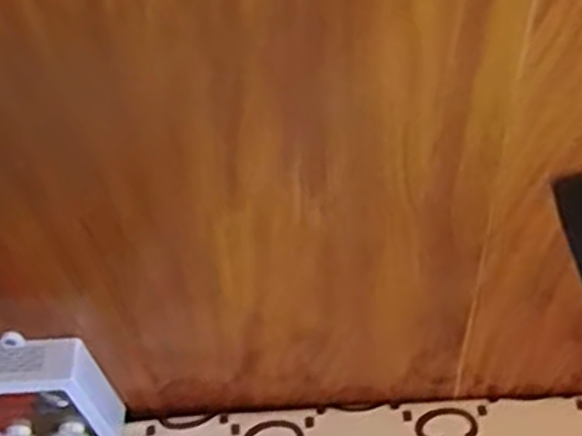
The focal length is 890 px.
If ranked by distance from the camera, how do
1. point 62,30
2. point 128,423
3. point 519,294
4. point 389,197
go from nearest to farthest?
1. point 62,30
2. point 389,197
3. point 519,294
4. point 128,423

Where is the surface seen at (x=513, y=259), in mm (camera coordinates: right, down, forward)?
(123, 23, 493)

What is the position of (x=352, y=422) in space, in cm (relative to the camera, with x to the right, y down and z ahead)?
(4.4, 14.8, 64.2)

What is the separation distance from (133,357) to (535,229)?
1.036 ft

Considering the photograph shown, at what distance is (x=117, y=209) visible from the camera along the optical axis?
0.467m

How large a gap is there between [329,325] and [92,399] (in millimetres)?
163

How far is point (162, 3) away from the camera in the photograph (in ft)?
1.121

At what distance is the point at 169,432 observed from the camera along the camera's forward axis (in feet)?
2.111

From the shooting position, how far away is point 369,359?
609 mm

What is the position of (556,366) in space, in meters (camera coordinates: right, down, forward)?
(0.187, 0.104, 0.622)

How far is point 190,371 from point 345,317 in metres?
0.158

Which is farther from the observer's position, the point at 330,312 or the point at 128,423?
the point at 128,423

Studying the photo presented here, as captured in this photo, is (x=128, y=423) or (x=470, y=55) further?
(x=128, y=423)

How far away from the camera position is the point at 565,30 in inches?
14.14

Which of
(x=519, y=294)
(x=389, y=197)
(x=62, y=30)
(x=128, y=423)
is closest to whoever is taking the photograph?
(x=62, y=30)

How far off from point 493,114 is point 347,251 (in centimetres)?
12.5

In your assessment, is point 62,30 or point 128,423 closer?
point 62,30

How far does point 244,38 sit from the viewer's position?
358 millimetres

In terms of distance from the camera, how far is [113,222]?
0.485 meters

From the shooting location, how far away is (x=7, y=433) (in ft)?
1.968

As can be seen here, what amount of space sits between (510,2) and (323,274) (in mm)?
211

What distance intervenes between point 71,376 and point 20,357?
0.035 metres

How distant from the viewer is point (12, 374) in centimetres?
55.2
